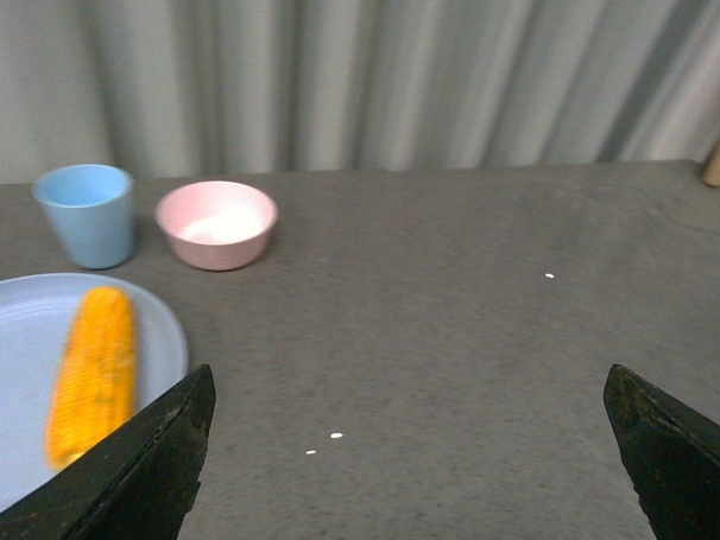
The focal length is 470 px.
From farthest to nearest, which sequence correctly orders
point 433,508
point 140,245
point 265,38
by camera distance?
point 265,38
point 140,245
point 433,508

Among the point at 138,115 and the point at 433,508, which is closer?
the point at 433,508

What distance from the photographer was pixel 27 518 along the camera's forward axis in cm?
6.0

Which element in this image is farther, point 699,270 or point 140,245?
point 699,270

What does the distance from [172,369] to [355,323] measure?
17.3cm

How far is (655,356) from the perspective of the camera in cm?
48.2

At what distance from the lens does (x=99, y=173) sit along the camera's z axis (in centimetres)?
46.9

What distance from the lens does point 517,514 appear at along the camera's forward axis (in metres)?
0.335

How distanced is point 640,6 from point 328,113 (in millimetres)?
474

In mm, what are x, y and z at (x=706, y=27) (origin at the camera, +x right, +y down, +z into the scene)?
(527, -369, 713)

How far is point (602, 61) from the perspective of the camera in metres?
0.712

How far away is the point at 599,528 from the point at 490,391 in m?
0.127

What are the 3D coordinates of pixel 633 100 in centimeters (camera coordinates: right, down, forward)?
(45.5, -28.2, 77.7)

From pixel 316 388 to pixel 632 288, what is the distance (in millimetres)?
412

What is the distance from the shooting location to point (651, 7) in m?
0.675

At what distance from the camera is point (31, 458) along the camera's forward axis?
1.030 ft

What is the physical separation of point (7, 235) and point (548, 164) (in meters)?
0.785

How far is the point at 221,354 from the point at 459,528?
0.232m

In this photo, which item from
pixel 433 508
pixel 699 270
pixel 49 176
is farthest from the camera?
pixel 699 270

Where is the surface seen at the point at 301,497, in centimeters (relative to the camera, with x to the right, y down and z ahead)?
(-4.1, 15.7, 32.4)

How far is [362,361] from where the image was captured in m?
0.424

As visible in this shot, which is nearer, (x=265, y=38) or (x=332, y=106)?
(x=265, y=38)

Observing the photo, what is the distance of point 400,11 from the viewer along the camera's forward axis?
24.05 inches
